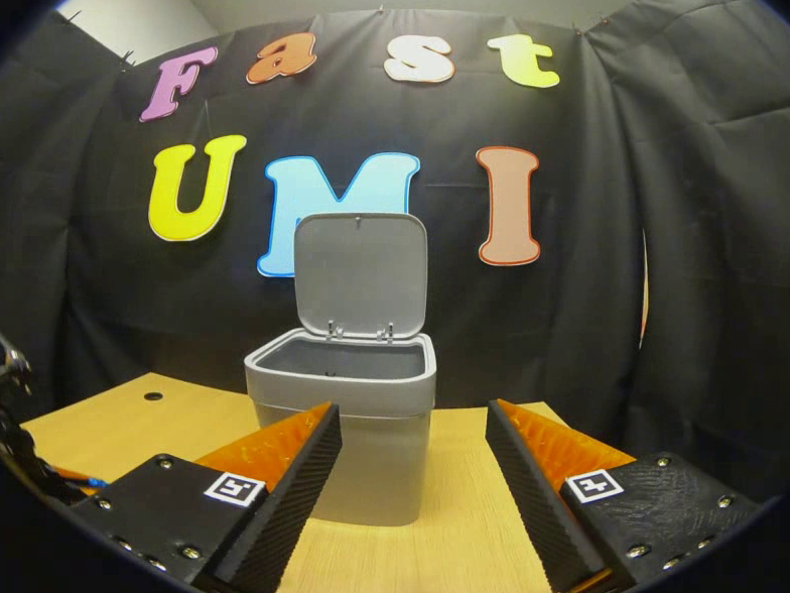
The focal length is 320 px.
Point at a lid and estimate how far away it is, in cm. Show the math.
Pixel: (357, 248)
Edge pixels: (294, 275), (426, 275)
Span in pixels = 426 - 294 = 132 px
Physical span ≈ 18.9 cm
Depth = focal length · physical span / span in pixels = 320 · 18.9 / 132 = 45.8 cm
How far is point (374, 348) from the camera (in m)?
0.444
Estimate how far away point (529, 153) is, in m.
0.668
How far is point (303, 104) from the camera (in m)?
0.660
